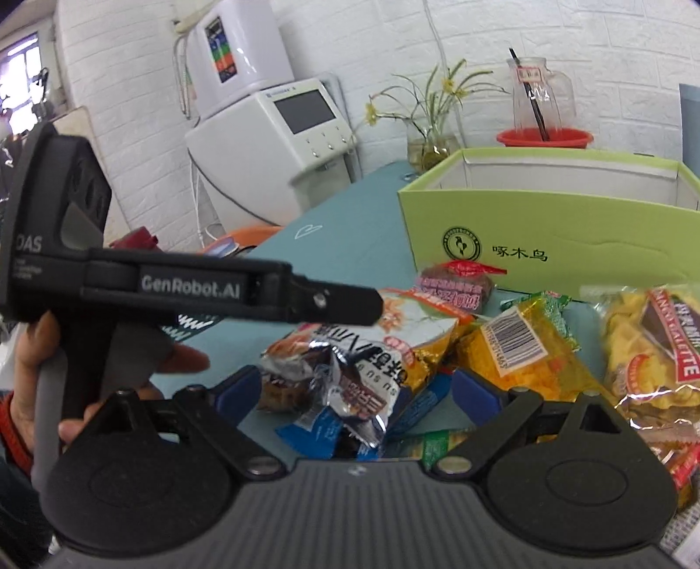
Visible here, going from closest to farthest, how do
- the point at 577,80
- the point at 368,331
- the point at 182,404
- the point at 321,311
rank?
the point at 182,404 → the point at 321,311 → the point at 368,331 → the point at 577,80

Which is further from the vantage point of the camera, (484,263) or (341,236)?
(341,236)

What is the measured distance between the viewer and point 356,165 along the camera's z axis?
882mm

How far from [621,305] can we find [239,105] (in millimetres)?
807

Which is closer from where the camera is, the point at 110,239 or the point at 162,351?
the point at 162,351

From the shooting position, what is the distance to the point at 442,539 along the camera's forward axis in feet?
0.120

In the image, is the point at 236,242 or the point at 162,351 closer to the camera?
the point at 162,351

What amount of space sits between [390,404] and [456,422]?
0.220ft

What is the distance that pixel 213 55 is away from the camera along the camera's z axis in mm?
613

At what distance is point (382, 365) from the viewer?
154mm

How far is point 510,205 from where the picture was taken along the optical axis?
8.72 inches

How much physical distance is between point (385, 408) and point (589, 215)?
18.9cm

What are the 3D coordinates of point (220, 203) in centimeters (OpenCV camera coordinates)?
(-44.7, -27.8, 93.9)

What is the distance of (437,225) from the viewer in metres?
0.272

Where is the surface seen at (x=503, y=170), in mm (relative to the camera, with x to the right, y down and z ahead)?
(172, -146, 350)

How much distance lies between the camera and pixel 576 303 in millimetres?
228

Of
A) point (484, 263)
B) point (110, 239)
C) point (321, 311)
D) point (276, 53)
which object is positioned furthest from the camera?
point (110, 239)

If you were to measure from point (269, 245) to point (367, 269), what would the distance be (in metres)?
0.233

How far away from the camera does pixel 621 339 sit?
0.413 ft

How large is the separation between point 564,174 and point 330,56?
0.705 metres

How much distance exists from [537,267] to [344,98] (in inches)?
29.65

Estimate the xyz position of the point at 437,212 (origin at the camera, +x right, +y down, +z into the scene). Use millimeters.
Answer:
(64, -66, 265)

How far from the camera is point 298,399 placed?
0.700 ft
